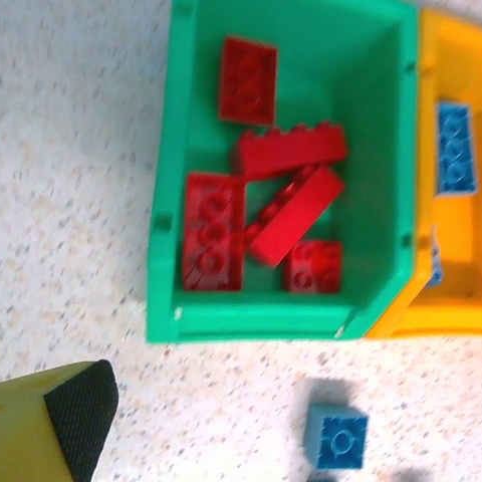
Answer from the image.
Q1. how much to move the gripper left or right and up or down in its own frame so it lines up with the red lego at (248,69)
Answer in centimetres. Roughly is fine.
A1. left by 3 cm, up by 6 cm

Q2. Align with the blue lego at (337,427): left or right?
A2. right

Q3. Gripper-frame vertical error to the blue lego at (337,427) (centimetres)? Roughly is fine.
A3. down by 14 cm

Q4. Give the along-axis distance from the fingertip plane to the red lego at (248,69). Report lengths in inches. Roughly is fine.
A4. 7 in

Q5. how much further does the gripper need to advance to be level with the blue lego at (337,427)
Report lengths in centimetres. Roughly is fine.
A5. 9 cm

